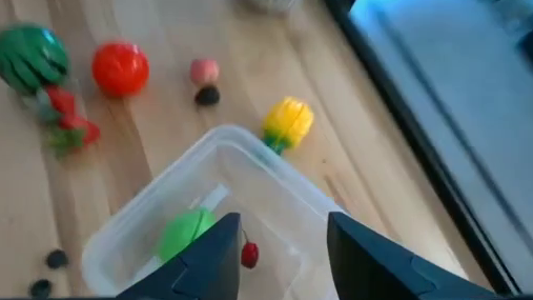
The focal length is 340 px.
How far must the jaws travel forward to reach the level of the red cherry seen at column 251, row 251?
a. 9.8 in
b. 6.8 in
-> b. 6.8 in
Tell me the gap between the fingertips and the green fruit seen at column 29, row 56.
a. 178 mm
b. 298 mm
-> b. 298 mm
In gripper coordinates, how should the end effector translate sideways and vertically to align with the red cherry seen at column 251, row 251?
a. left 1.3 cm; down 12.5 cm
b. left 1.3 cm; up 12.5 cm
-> a. left 1.3 cm; down 12.5 cm
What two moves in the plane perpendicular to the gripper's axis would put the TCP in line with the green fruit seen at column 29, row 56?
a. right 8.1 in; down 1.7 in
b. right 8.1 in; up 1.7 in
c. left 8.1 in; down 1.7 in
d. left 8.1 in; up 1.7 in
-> d. left 8.1 in; up 1.7 in
